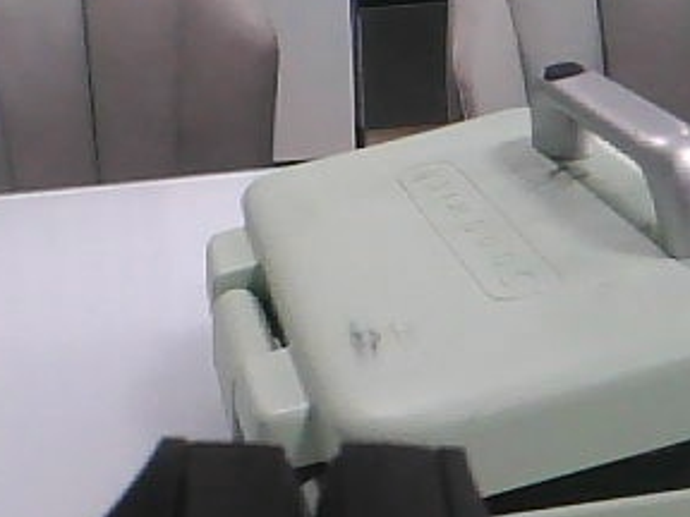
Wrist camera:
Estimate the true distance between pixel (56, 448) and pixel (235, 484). A straight line from pixel (56, 448) to pixel (235, 484) would be 45.0 cm long.
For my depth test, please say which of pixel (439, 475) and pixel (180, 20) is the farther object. Given pixel (439, 475) and pixel (180, 20), the farther one from the lens is pixel (180, 20).
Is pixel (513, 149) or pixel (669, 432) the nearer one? Of pixel (669, 432) and pixel (513, 149), the one nearer the lens is pixel (669, 432).
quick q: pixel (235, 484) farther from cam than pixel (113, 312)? No
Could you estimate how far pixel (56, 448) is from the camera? From the viewpoint of this photo, pixel (56, 448) is 53.6 cm away.
